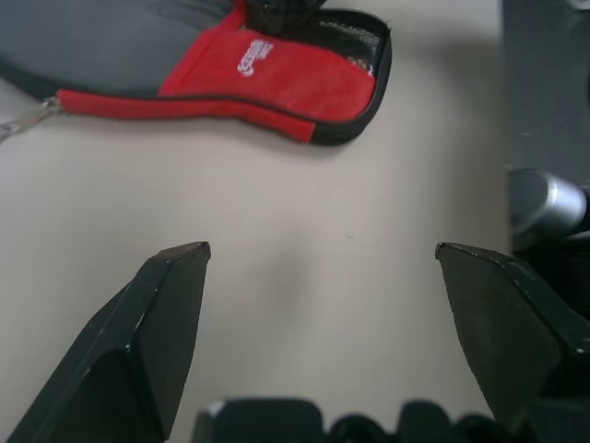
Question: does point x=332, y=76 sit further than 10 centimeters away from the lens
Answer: yes

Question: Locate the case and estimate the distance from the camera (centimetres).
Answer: x=267, y=79, 20.4 centimeters

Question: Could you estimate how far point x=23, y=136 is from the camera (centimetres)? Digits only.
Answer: 20.0

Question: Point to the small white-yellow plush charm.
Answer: not in this picture

